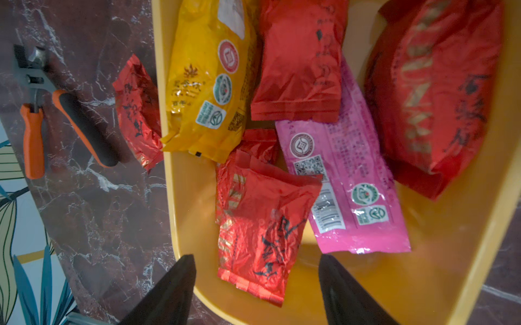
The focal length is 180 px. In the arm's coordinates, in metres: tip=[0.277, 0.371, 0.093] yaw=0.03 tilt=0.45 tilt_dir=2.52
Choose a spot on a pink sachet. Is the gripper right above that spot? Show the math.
Pink sachet: at (357, 220)
Going straight down, the gripper lands at: (267, 242)
Gap right in the picture ≈ 0.050 m
Gap up in the picture ≈ 0.012 m
Picture right, in the arm's axes = (cos(yaw), sin(yaw)) = (cos(0.03), sin(0.03)) = (1.000, 0.030)
Picture up, in the arm's axes = (-sin(yaw), cos(yaw)) = (-0.030, 1.000)
Move = gap right × picture right + gap up × picture up = 0.050 × (1.000, 0.030) + 0.012 × (-0.030, 1.000) = (0.050, 0.013) m
New position = tip + move = (0.277, 0.371) + (0.050, 0.013) = (0.327, 0.384) m
Distance to move = √(0.050² + 0.013²) = 0.052 m
Lined up (within 0.02 m)? 0.052 ≥ 0.02, so no
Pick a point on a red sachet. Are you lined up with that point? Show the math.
Red sachet: at (272, 198)
Going straight down, the gripper lands at: (267, 242)
Gap right in the picture ≈ 0.001 m
Gap up in the picture ≈ 0.027 m
Picture right, in the arm's axes = (cos(yaw), sin(yaw)) = (cos(0.03), sin(0.03)) = (1.000, 0.030)
Picture up, in the arm's axes = (-sin(yaw), cos(yaw)) = (-0.030, 1.000)
Move = gap right × picture right + gap up × picture up = 0.001 × (1.000, 0.030) + 0.027 × (-0.030, 1.000) = (0.000, 0.027) m
New position = tip + move = (0.277, 0.371) + (0.000, 0.027) = (0.277, 0.398) m
Distance to move = √(0.000² + 0.027²) = 0.027 m
Lined up (within 0.02 m)? 0.027 ≥ 0.02, so no
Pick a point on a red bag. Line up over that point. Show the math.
Red bag: at (302, 26)
Going straight down, the gripper lands at: (267, 242)
Gap right in the picture ≈ 0.012 m
Gap up in the picture ≈ 0.116 m
Picture right, in the arm's axes = (cos(yaw), sin(yaw)) = (cos(0.03), sin(0.03)) = (1.000, 0.030)
Picture up, in the arm's axes = (-sin(yaw), cos(yaw)) = (-0.030, 1.000)
Move = gap right × picture right + gap up × picture up = 0.012 × (1.000, 0.030) + 0.116 × (-0.030, 1.000) = (0.009, 0.116) m
New position = tip + move = (0.277, 0.371) + (0.009, 0.116) = (0.286, 0.487) m
Distance to move = √(0.009² + 0.116²) = 0.116 m
Already lined up (within 0.02 m)? 0.116 ≥ 0.02, so no
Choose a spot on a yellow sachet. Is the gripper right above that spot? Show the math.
Yellow sachet: at (216, 53)
Going straight down, the gripper lands at: (267, 242)
Gap right in the picture ≈ -0.026 m
Gap up in the picture ≈ 0.100 m
Picture right, in the arm's axes = (cos(yaw), sin(yaw)) = (cos(0.03), sin(0.03)) = (1.000, 0.030)
Picture up, in the arm's axes = (-sin(yaw), cos(yaw)) = (-0.030, 1.000)
Move = gap right × picture right + gap up × picture up = -0.026 × (1.000, 0.030) + 0.100 × (-0.030, 1.000) = (-0.029, 0.099) m
New position = tip + move = (0.277, 0.371) + (-0.029, 0.099) = (0.248, 0.470) m
Distance to move = √((-0.029)² + 0.099²) = 0.103 m
Lined up (within 0.02 m)? 0.103 ≥ 0.02, so no
